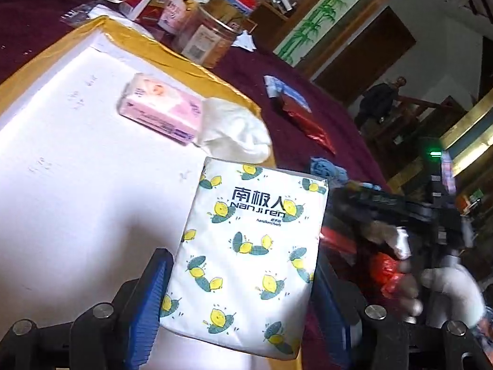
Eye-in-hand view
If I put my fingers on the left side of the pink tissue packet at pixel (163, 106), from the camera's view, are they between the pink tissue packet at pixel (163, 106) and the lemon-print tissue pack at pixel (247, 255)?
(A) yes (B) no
(B) no
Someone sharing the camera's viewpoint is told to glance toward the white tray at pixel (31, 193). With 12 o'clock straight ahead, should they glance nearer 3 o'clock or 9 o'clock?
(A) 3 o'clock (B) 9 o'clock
(B) 9 o'clock
